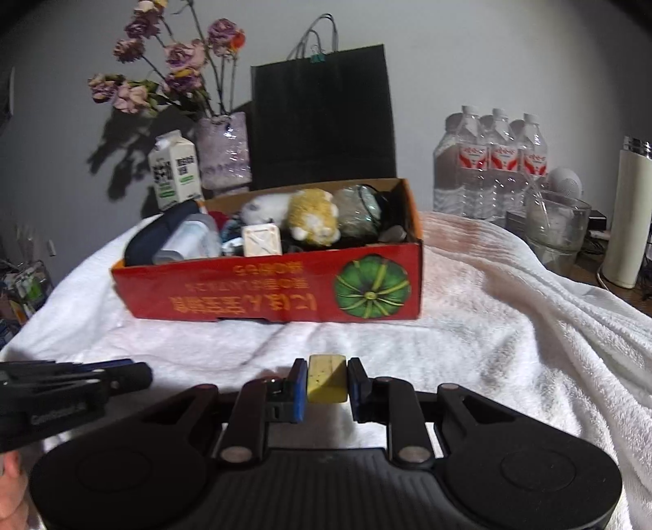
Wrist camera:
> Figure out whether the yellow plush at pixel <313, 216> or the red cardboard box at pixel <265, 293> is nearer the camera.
The red cardboard box.
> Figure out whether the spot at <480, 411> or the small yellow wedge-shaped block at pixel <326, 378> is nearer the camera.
The spot at <480, 411>.
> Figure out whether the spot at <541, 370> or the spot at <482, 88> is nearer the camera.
The spot at <541, 370>.
